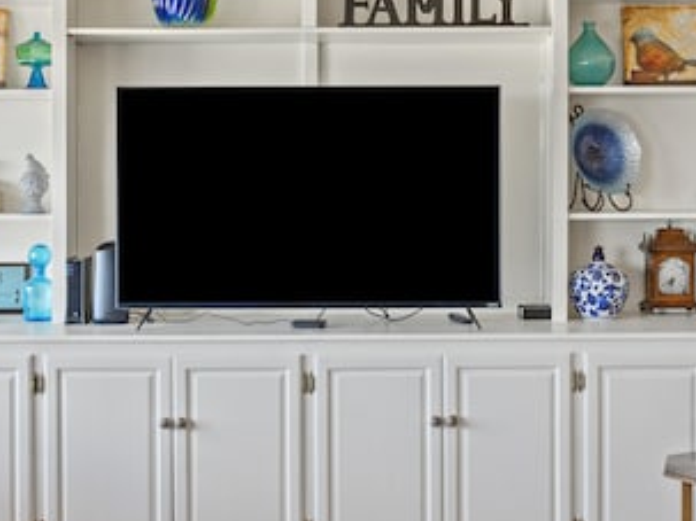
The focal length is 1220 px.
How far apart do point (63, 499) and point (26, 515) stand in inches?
5.0

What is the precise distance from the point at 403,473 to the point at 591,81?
146 cm

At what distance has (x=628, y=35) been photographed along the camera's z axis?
4.21 m

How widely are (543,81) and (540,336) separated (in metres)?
0.98

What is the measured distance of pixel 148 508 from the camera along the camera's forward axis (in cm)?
380

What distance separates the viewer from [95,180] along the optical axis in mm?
4287

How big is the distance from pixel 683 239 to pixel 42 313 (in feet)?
7.21

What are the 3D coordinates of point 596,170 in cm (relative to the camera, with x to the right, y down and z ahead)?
(86, -31, 423)

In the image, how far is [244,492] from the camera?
12.4 feet

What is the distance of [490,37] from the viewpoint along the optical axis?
4.08 meters

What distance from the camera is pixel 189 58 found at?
424cm

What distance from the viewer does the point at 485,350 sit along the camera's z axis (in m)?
3.78

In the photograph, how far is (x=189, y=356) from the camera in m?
3.76

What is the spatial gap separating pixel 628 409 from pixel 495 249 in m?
0.64

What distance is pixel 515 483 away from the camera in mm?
3806

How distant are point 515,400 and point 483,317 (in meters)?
0.43

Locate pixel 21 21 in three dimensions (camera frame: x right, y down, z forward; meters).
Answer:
(-1.15, -0.84, 4.24)

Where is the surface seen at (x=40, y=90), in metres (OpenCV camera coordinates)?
(-1.03, -0.57, 4.04)
